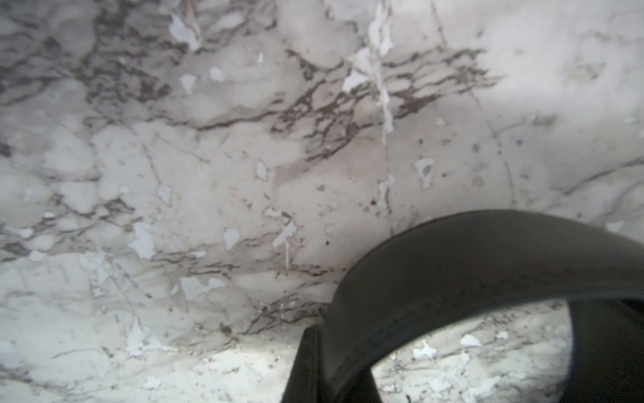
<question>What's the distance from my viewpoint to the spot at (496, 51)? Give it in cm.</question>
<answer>Approximately 7.0cm.</answer>
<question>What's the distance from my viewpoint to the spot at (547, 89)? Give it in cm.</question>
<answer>Approximately 7.3cm.</answer>
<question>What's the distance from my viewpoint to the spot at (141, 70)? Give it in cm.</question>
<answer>Approximately 6.9cm.</answer>
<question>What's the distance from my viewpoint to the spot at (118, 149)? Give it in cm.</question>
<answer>Approximately 7.4cm.</answer>
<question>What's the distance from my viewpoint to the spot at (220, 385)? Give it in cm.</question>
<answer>Approximately 10.4cm.</answer>
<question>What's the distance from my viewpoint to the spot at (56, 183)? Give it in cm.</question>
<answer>Approximately 7.7cm.</answer>
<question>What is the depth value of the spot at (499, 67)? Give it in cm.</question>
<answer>Approximately 7.1cm.</answer>
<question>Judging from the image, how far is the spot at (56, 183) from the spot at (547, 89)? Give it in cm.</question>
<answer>Approximately 16.0cm.</answer>
